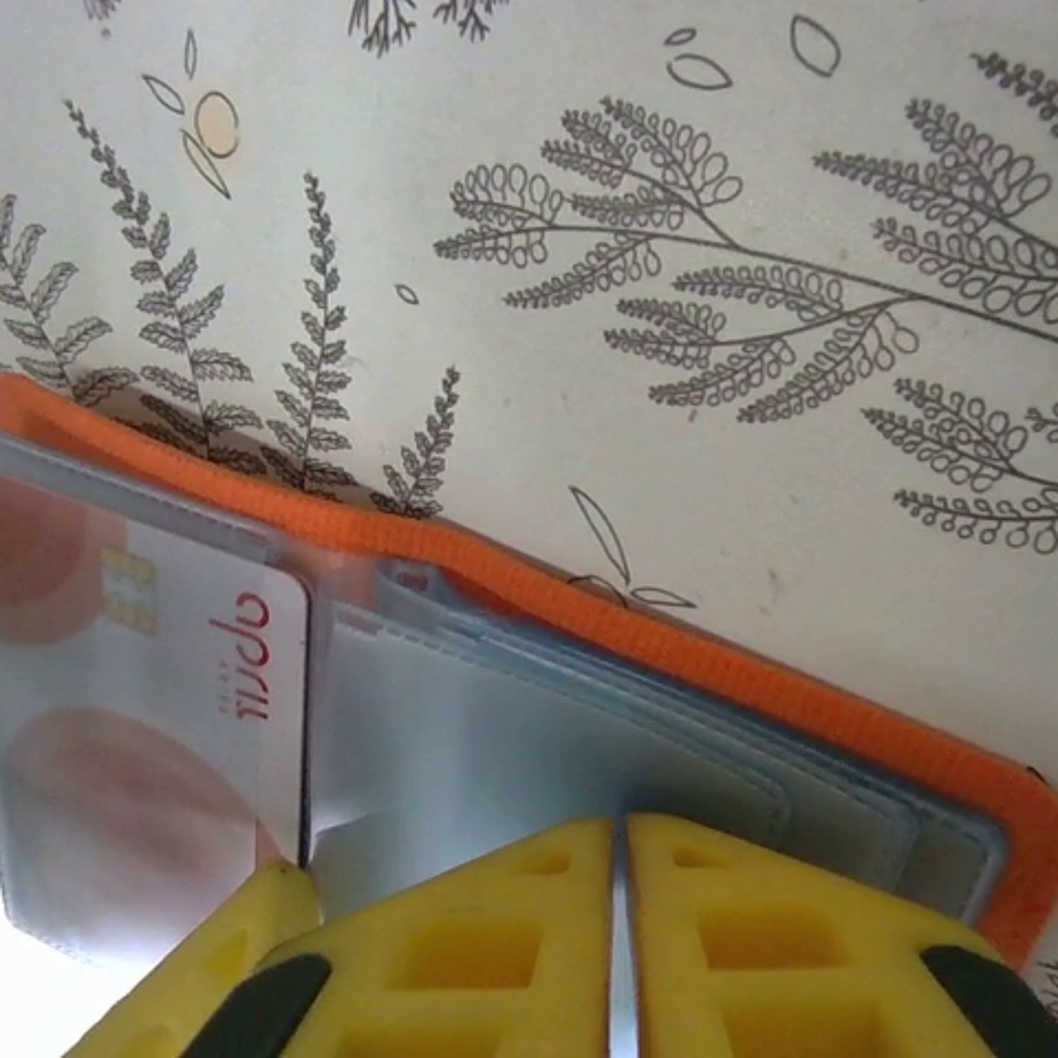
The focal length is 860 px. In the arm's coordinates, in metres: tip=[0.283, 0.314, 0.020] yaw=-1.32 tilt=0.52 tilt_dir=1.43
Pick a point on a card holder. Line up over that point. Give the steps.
Card holder: pixel (488, 704)
Spot straight below the gripper: (653, 818)
Error right in the picture: about -0.017 m
Error up in the picture: about 0.015 m
Picture right, in the arm's axes = (cos(yaw), sin(yaw)) = (cos(-1.32), sin(-1.32)) = (0.248, -0.969)
Picture up, in the arm's axes = (-sin(yaw), cos(yaw)) = (0.969, 0.248)
Move = error right * picture right + error up * picture up = -0.017 * (0.248, -0.969) + 0.015 * (0.969, 0.248) = (0.010, 0.020) m
Goal = tip + move = (0.283, 0.314) + (0.010, 0.020) = (0.293, 0.334) m
Length of the move = sqrt(0.010^2 + 0.020^2) = 0.022 m
Already lined up (within 0.02 m)? 0.022 >= 0.02, so no
